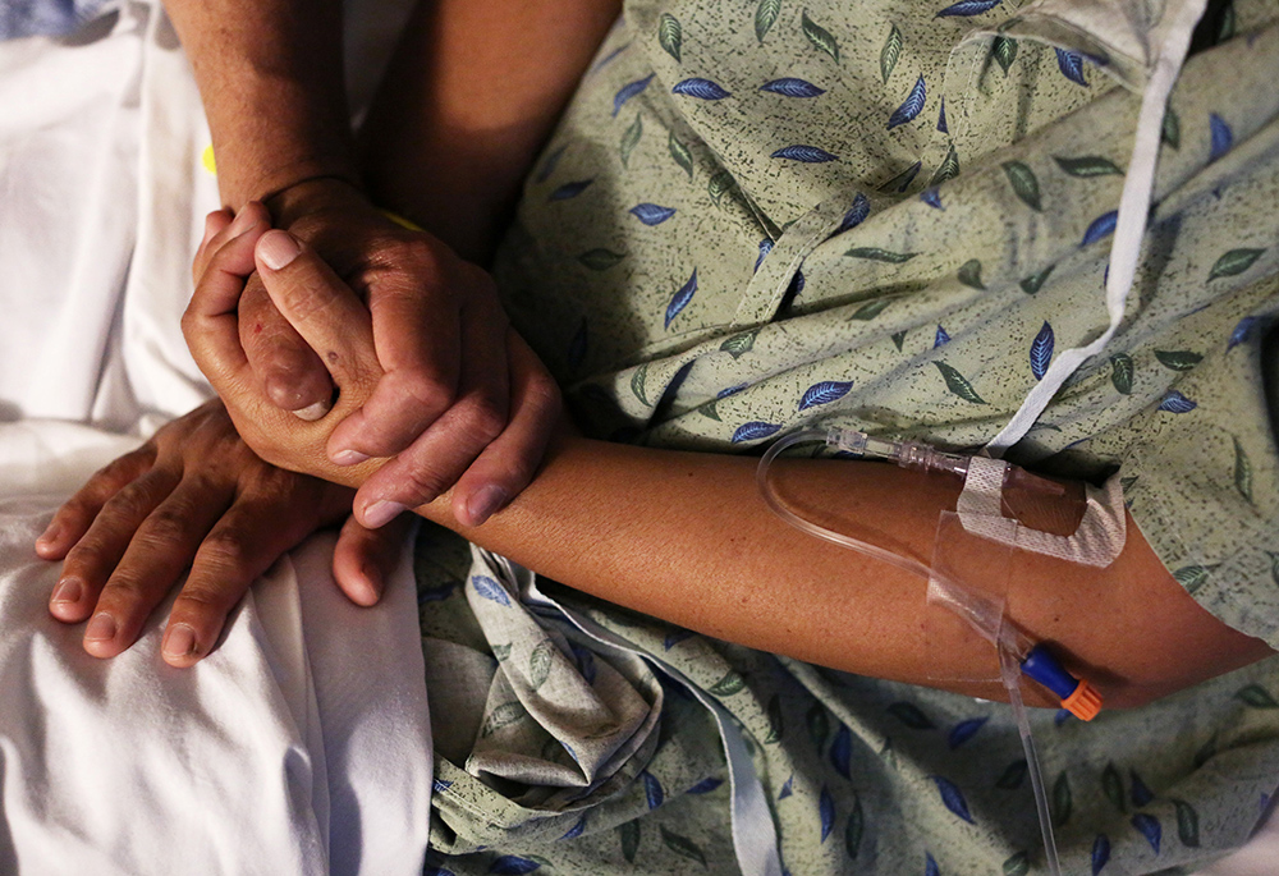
**Question:** the depth at the medical tape at x=1008, y=531 (cm)? Digits only.
**Answer:** 44.7

